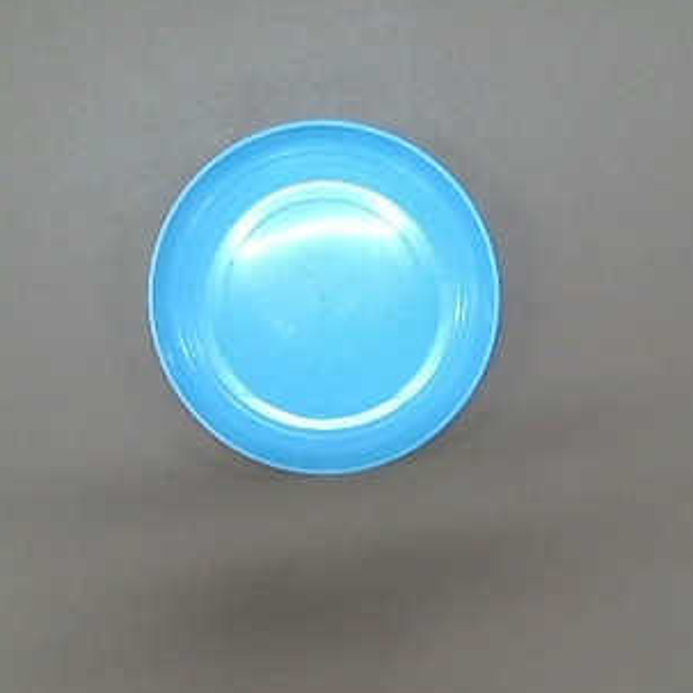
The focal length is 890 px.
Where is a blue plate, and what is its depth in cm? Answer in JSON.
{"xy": [325, 287], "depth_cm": 51.4}
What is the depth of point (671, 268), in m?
0.526
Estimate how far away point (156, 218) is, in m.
0.509
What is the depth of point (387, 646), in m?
0.561
